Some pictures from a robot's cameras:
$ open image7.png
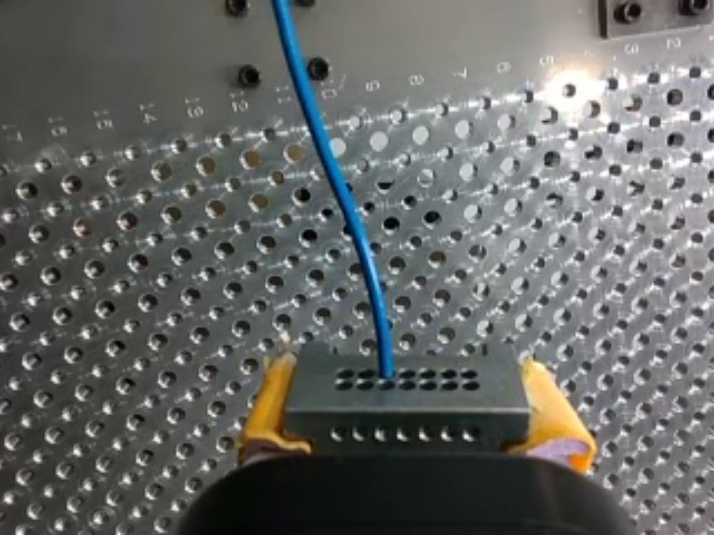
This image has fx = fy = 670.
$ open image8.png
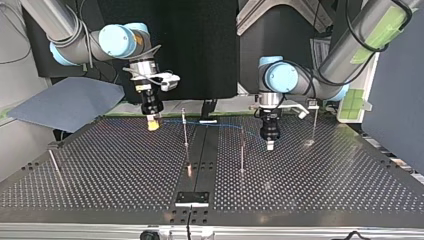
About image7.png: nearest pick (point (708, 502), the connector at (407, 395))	The connector at (407, 395)
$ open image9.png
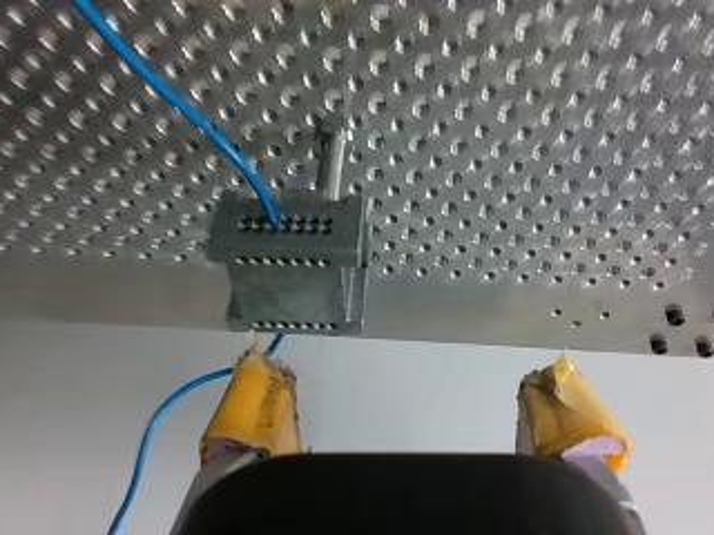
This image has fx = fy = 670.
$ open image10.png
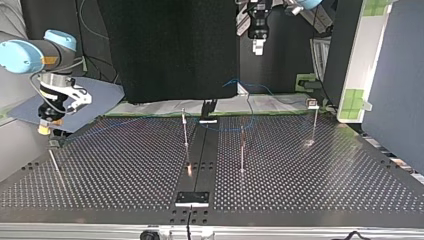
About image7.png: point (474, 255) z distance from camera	33.0 cm
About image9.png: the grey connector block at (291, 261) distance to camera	20.0 cm
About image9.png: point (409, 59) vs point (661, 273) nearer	Point (409, 59)
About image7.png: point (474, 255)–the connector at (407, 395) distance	22.4 cm
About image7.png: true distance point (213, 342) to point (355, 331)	7.0 cm
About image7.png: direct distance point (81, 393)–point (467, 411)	27.9 cm
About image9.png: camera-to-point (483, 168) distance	33.5 cm
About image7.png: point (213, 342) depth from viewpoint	33.3 cm
